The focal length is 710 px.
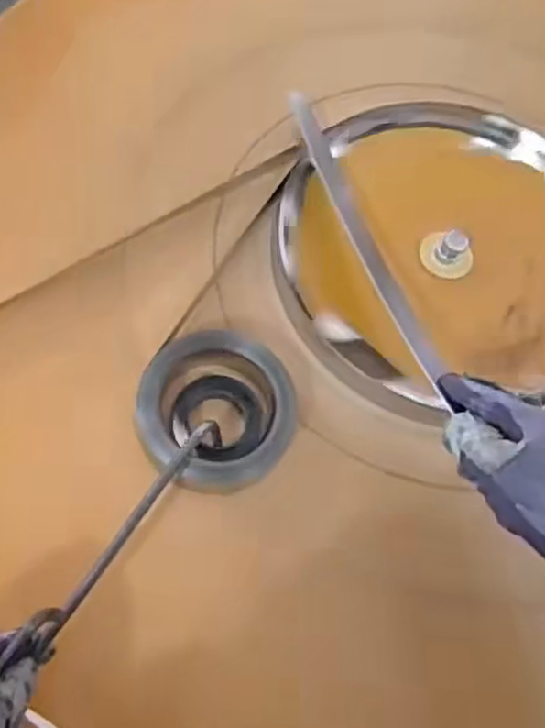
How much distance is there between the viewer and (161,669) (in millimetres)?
468

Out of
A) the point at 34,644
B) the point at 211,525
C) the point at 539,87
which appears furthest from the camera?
the point at 539,87

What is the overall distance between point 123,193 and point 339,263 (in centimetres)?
21.3

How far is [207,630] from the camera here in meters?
0.484

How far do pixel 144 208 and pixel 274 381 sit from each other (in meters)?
0.225

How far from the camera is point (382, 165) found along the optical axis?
24.86 inches

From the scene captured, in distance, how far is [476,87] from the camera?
0.854 metres

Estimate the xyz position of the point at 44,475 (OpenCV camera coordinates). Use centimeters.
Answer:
(-16.8, 8.1, 51.2)

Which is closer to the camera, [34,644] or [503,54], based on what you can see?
[34,644]

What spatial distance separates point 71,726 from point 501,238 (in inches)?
18.77

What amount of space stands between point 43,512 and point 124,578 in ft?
0.252

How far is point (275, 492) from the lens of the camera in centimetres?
51.8

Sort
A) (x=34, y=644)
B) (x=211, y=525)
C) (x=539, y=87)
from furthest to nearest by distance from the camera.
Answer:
1. (x=539, y=87)
2. (x=211, y=525)
3. (x=34, y=644)

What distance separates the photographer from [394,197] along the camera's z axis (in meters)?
0.622

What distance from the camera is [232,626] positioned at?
19.21 inches

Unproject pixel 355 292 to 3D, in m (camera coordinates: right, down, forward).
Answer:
(0.062, -0.056, 0.560)

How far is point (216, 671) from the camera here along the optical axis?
18.79 inches

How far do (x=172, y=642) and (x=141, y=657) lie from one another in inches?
0.89

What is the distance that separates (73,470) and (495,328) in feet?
1.133

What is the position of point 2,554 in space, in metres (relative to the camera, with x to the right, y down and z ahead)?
(-0.188, 0.132, 0.483)

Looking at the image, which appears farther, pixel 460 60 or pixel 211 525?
pixel 460 60

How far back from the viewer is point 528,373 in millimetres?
572
